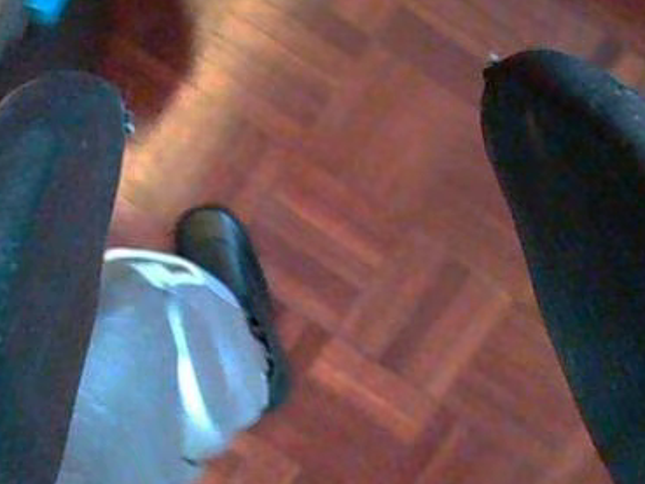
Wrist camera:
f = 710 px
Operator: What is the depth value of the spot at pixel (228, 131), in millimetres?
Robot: 629 mm
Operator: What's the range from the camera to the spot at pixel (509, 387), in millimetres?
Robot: 682 mm
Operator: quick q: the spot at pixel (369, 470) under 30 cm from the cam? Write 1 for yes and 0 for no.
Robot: 0
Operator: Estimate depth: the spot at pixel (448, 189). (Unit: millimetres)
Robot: 645 mm
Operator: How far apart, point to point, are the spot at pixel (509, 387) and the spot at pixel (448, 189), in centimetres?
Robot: 19.8 cm
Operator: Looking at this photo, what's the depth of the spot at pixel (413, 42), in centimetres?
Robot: 62.1 cm
